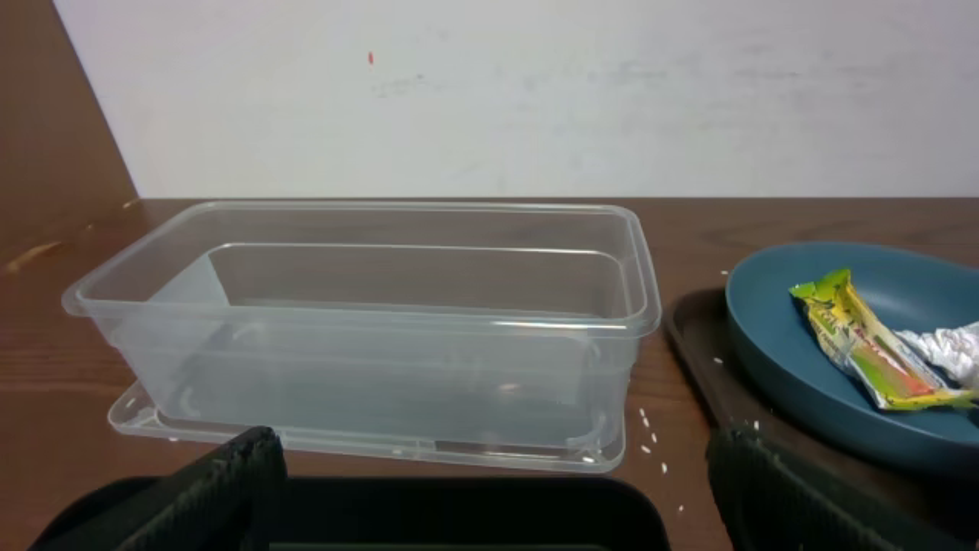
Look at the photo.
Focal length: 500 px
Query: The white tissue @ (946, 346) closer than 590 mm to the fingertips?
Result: yes
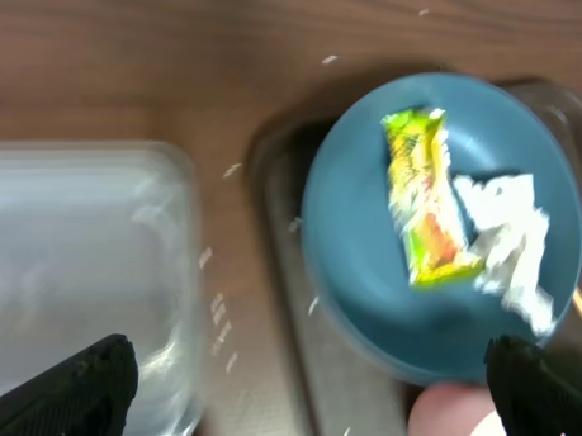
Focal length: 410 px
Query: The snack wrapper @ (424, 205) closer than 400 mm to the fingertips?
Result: yes
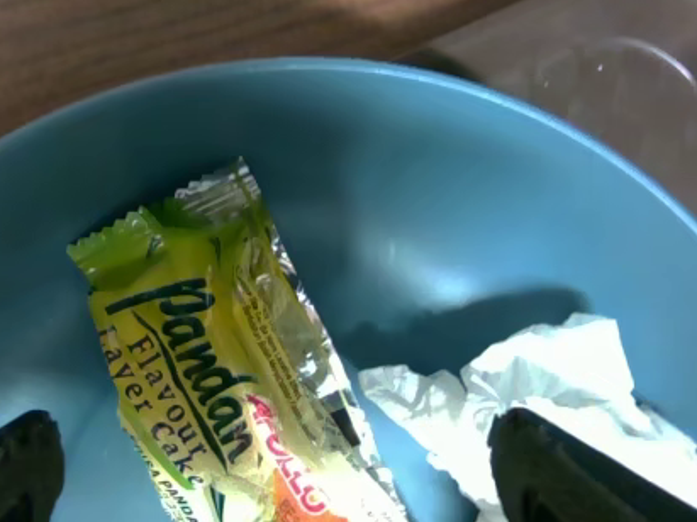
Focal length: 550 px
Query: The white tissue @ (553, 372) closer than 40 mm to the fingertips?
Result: no
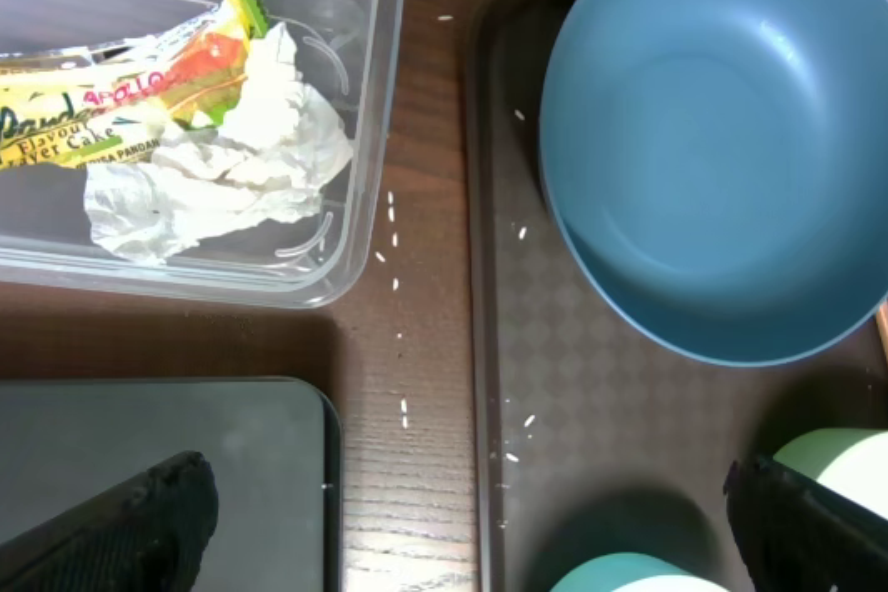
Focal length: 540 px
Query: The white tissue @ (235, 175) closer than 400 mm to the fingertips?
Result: yes
